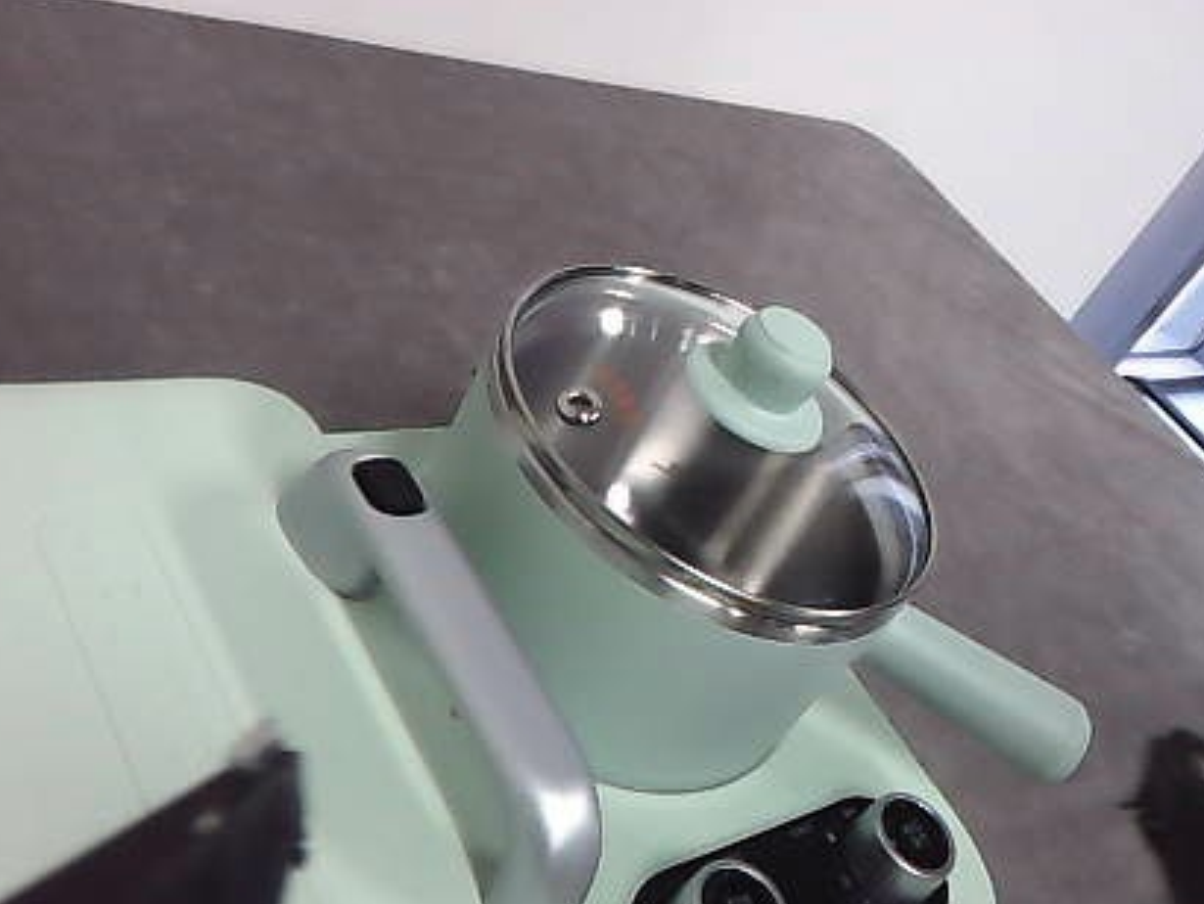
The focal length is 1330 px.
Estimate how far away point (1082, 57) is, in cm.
129.4
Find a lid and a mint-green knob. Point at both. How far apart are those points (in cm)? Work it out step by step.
Lid: pixel (688, 427), depth ≈ 40.0 cm
Mint-green knob: pixel (759, 377), depth ≈ 40.2 cm
Gap across the image ≈ 2.6 cm
Depth gap = 40.2 - 40.0 = 0.2 cm
Straight-line distance = √(gap across the image² + depth gap²) = √(2.6² + 0.2²) = 2.6 cm
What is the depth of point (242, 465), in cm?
38.8
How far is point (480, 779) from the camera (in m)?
0.331
